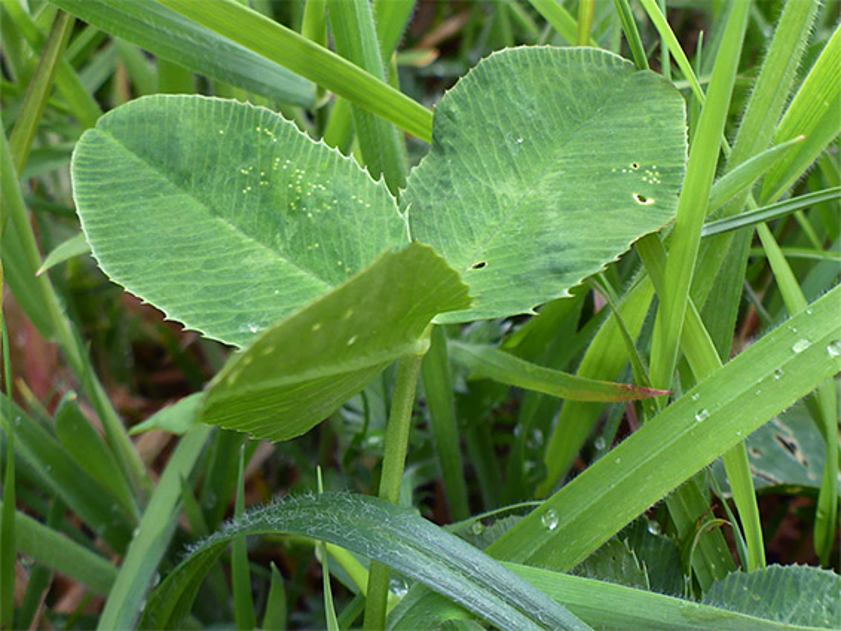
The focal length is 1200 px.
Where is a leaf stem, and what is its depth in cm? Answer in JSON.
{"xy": [394, 472], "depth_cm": 8.1}
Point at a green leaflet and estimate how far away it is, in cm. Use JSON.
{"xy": [225, 213], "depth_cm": 8.1}
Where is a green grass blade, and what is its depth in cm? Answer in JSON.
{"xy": [541, 376], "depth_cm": 9.4}
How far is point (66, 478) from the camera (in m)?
0.108
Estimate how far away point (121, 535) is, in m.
0.110
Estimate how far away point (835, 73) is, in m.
0.090
